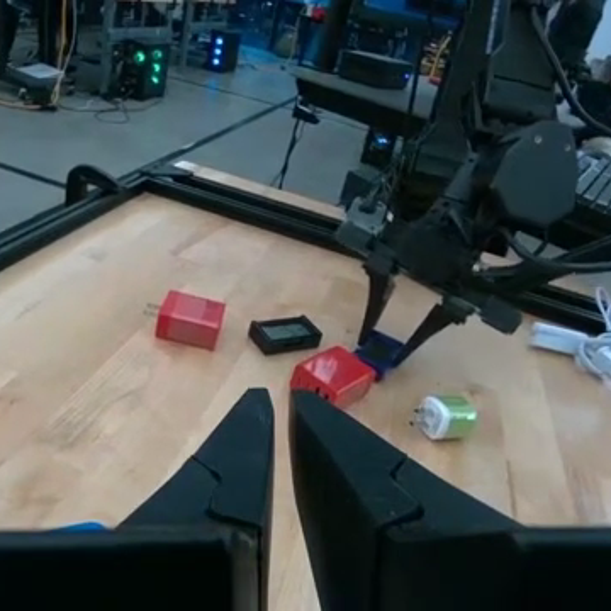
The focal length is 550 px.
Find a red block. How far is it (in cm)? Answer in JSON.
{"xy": [190, 314], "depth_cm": 49.3}
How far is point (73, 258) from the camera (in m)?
0.593
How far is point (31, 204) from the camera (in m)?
2.689
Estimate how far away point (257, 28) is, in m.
5.601
